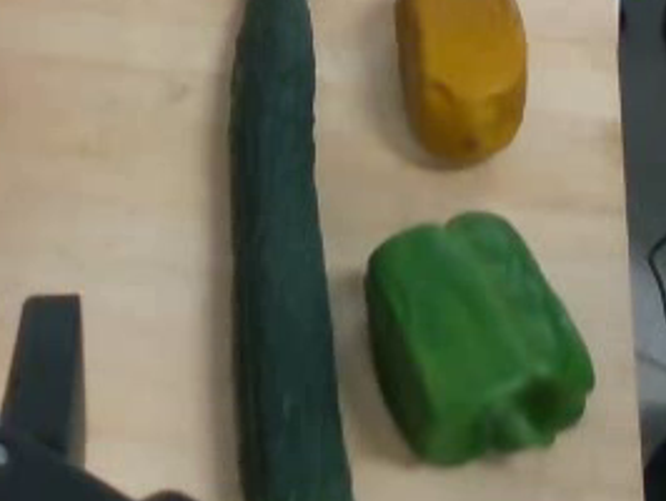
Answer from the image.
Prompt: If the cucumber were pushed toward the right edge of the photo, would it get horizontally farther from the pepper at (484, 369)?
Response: No

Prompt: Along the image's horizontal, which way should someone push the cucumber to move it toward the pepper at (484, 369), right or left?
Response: Right

